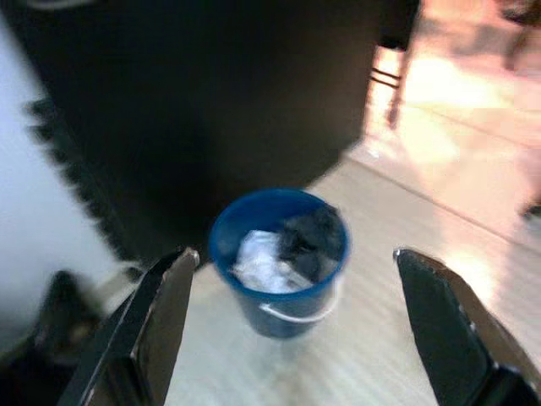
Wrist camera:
* **dist the surface at (x=248, y=365) to the surface at (x=457, y=233):** 71.1 centimeters
* **the surface at (x=69, y=123) → the surface at (x=225, y=383) length:** 63.7 centimeters
* **which farther the surface at (x=69, y=123) or the surface at (x=457, y=233):** The surface at (x=457, y=233)
* **the surface at (x=84, y=288) camera depth:** 87.8 centimeters
* **the surface at (x=248, y=365) depth from viewpoint:** 82.3 centimeters
* **distance the surface at (x=166, y=361) to the surface at (x=418, y=341):** 6.7 centimeters
* **camera range to the surface at (x=225, y=383):** 79.7 centimeters
